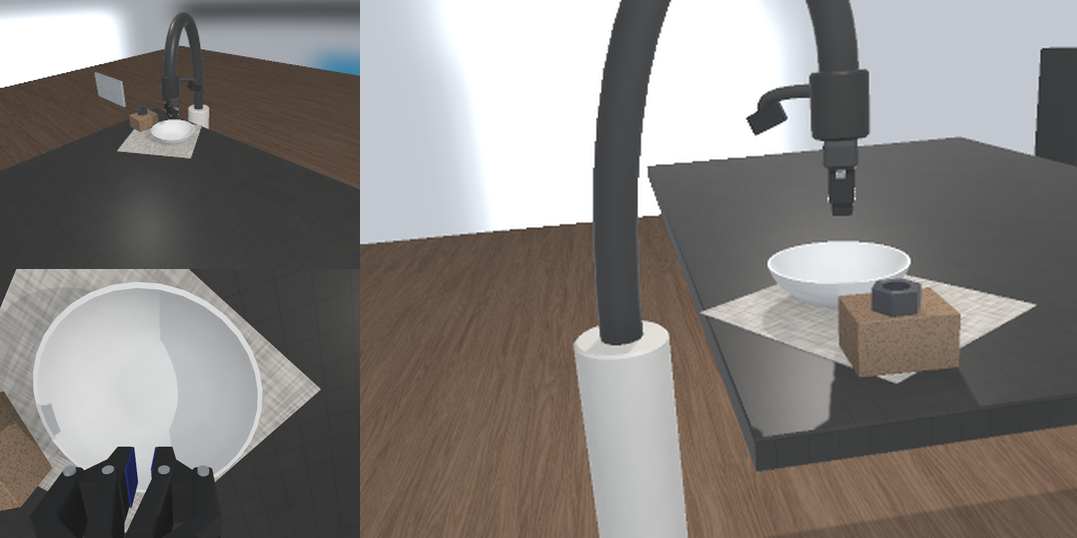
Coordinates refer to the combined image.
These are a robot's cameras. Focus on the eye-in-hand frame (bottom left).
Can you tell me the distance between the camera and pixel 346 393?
193 millimetres

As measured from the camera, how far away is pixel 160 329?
0.17 m

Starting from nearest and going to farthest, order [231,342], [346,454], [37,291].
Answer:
1. [231,342]
2. [37,291]
3. [346,454]

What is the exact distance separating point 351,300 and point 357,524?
239 millimetres

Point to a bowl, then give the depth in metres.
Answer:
(147, 379), 0.189 metres

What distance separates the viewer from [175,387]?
0.19 meters

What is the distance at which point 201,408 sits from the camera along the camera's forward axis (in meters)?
0.20

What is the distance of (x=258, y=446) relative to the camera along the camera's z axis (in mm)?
218

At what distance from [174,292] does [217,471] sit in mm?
129

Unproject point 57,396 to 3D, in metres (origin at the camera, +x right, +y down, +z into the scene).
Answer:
(-0.090, -0.005, 0.170)

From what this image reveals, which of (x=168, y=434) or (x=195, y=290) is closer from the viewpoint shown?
(x=195, y=290)

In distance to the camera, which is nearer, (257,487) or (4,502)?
(4,502)

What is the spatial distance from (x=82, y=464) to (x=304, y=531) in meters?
0.25

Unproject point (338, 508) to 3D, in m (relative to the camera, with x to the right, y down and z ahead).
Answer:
(0.169, 0.112, 0.246)

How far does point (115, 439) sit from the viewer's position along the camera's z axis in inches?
7.95

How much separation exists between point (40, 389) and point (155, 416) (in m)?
0.09

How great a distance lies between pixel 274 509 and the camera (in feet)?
0.82

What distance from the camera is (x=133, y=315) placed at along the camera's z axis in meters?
0.16
